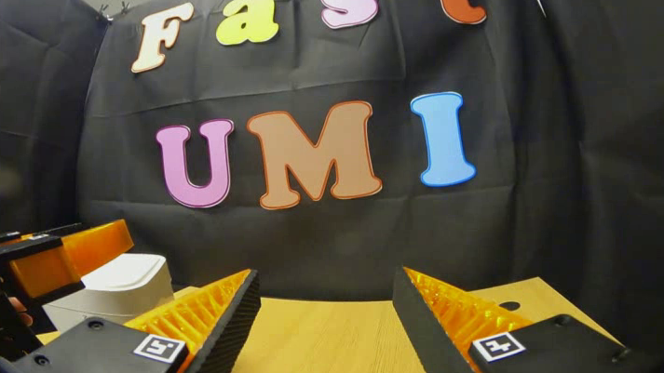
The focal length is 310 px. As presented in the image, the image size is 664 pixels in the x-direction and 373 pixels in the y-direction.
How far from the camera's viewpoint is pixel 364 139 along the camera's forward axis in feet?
2.943

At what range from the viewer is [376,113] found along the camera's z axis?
0.895 metres

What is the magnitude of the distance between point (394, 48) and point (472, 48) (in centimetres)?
27.9

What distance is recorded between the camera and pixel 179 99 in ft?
3.153

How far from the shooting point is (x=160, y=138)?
38.01 inches

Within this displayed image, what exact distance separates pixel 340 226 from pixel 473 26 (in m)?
0.911

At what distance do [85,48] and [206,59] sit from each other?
67.6 cm

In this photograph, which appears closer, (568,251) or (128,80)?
(568,251)

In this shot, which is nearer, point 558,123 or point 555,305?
point 555,305

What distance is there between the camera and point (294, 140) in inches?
36.10

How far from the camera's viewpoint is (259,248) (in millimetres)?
933

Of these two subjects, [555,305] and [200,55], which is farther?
[200,55]

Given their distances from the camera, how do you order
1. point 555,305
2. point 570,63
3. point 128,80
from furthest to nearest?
point 128,80
point 570,63
point 555,305

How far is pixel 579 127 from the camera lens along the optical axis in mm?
807

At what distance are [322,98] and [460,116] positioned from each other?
43.7cm

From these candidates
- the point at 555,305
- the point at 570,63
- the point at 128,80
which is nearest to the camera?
the point at 555,305

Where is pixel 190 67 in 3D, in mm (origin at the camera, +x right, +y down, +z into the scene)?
(-519, -491, 960)

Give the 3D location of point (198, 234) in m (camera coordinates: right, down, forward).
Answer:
(-0.445, 0.192, 0.954)

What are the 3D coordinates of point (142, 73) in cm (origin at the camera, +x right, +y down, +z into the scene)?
(-76.1, -50.5, 97.6)

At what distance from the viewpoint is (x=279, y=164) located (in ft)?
3.024

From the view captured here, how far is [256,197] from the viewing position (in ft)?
3.054

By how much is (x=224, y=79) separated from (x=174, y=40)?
1.117 ft

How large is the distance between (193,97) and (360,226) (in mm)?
755
